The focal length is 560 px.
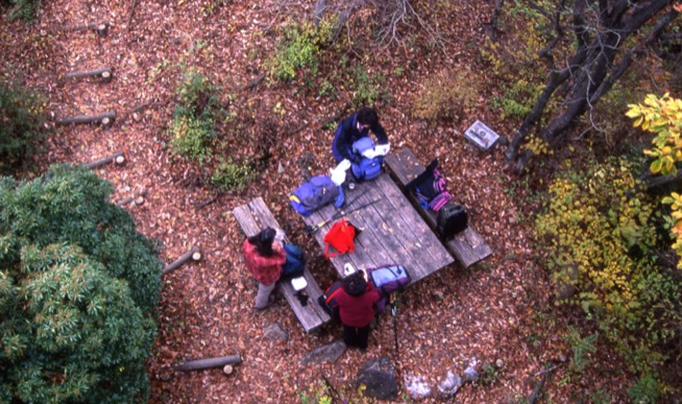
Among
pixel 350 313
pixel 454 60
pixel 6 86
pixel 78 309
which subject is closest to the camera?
pixel 78 309

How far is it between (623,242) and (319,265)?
4.44 m

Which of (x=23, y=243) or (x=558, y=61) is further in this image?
(x=558, y=61)

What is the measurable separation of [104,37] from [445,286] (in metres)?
7.19

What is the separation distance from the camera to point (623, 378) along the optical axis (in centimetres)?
795

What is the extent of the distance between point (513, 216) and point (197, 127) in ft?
17.1

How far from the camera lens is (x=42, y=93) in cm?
920

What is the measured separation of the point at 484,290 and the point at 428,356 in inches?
52.7

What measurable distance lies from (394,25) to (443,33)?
1.37 meters

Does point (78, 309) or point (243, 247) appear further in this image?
point (243, 247)

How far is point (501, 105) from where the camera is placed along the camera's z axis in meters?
9.80

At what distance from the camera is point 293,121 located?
916 centimetres

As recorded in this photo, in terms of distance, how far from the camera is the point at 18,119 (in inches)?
332

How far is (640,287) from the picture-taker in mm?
7899

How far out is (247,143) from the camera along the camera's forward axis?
8.90m

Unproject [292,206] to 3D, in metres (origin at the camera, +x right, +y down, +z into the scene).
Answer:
(-0.73, 0.06, 8.34)

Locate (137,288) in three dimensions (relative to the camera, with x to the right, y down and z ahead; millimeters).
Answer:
(-2406, 1019, 6605)

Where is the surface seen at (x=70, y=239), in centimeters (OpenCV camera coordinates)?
(-288, 40, 594)

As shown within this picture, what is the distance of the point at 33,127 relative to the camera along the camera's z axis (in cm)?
875

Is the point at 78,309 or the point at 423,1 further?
the point at 423,1

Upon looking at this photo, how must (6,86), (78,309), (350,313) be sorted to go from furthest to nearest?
(6,86), (350,313), (78,309)

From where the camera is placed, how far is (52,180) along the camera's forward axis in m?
6.05

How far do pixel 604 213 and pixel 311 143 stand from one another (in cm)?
464
